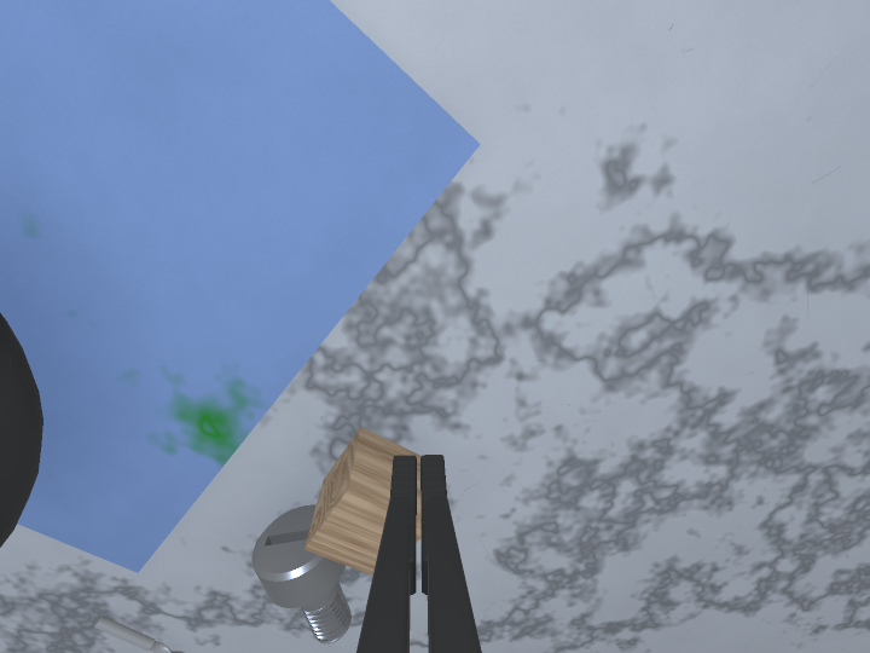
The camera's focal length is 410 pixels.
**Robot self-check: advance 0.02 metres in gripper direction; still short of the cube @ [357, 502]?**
yep

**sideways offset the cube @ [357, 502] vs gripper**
0.024 metres left

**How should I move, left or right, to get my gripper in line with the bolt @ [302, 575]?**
left

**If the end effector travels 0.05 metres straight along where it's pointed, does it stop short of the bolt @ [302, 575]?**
nope

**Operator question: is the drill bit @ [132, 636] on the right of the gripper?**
nope

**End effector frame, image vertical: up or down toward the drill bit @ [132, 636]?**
down

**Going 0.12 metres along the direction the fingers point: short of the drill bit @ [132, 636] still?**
nope

